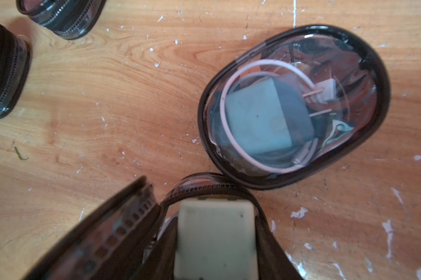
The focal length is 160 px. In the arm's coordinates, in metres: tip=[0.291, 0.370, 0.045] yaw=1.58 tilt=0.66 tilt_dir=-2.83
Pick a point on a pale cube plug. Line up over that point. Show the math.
Pale cube plug: at (214, 237)
Spot straight below the gripper: (218, 225)
Offset right in the image ≈ 0.002 m
Offset up in the image ≈ 0.002 m
Image right, in the arm's axes = (cos(yaw), sin(yaw)) = (cos(1.58), sin(1.58)) = (-0.009, 1.000)
Image up, in the arm's axes = (-sin(yaw), cos(yaw)) = (-1.000, -0.009)
Move = offset right · image right + offset up · image up = 0.002 · (-0.009, 1.000) + 0.002 · (-1.000, -0.009) = (-0.002, 0.002) m
New position = tip + move = (0.291, 0.370) + (-0.002, 0.002) = (0.289, 0.372) m
Length of the move = √((-0.002)² + 0.002²) = 0.003 m
Lined up before moving (within 0.02 m)? 0.003 < 0.02, so yes
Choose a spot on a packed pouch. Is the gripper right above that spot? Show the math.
Packed pouch: at (292, 107)
Spot straight below the gripper: (218, 225)
Offset right in the image ≈ 0.045 m
Offset up in the image ≈ 0.065 m
Image right, in the arm's axes = (cos(yaw), sin(yaw)) = (cos(1.58), sin(1.58)) = (-0.009, 1.000)
Image up, in the arm's axes = (-sin(yaw), cos(yaw)) = (-1.000, -0.009)
Move = offset right · image right + offset up · image up = 0.045 · (-0.009, 1.000) + 0.065 · (-1.000, -0.009) = (-0.065, 0.044) m
New position = tip + move = (0.291, 0.370) + (-0.065, 0.044) = (0.226, 0.414) m
Length of the move = √((-0.065)² + 0.044²) = 0.078 m
Lined up (within 0.02 m)? 0.078 ≥ 0.02, so no
